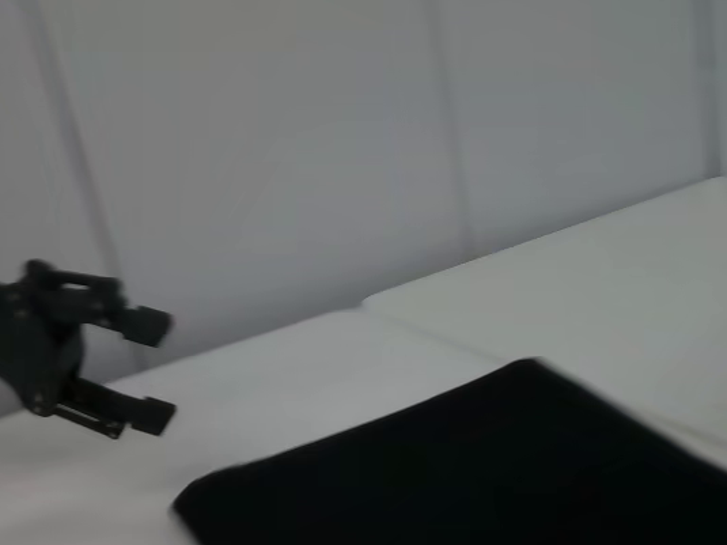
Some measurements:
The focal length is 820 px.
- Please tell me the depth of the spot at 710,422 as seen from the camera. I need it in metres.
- 0.492 metres
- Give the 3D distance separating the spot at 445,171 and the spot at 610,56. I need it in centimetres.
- 26.6 centimetres
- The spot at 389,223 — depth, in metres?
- 0.903 metres
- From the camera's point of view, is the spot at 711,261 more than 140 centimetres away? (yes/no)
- no
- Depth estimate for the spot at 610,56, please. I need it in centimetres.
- 99.8 centimetres
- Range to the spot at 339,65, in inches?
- 33.3 inches
